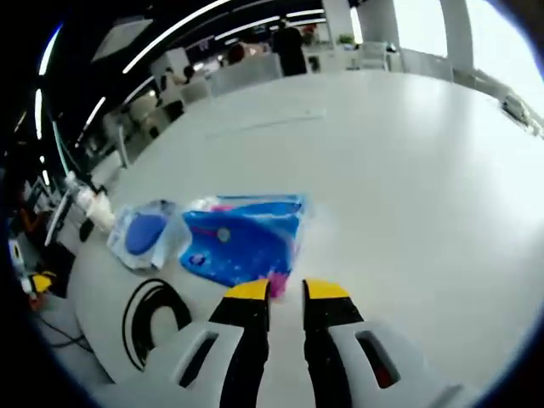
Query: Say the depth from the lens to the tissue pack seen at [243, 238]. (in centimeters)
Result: 16.7 cm
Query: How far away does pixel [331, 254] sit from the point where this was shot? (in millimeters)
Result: 148 mm
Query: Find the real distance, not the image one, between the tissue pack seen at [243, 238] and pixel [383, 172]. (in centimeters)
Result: 17.9 cm
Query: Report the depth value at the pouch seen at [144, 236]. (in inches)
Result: 8.3 in
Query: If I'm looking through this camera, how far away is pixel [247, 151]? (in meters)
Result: 0.304 m
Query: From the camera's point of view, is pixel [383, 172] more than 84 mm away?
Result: Yes
